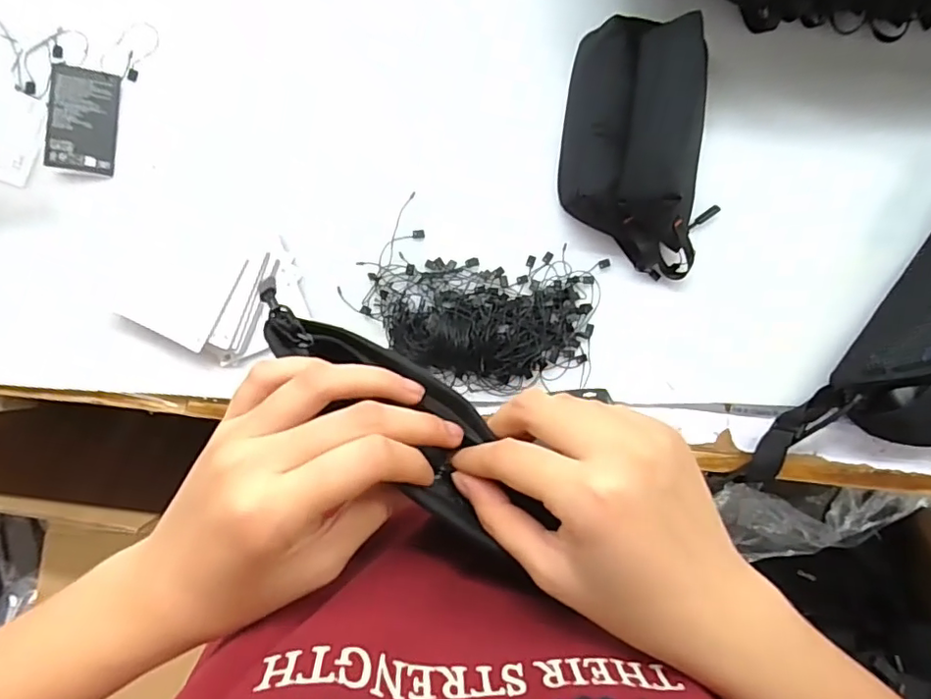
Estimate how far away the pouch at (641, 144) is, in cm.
47.2
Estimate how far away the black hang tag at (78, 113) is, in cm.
48.9
